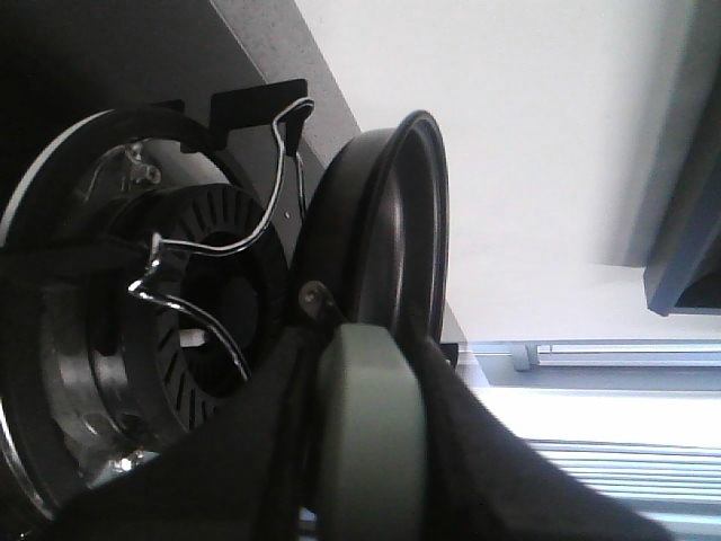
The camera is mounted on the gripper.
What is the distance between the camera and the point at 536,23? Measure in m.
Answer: 0.403 m.
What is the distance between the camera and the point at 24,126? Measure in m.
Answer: 0.194 m.
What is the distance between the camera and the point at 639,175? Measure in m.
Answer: 0.572 m.
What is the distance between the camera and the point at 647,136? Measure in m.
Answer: 0.514 m.
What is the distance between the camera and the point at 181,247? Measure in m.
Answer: 0.201 m.
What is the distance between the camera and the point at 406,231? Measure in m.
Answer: 0.277 m.
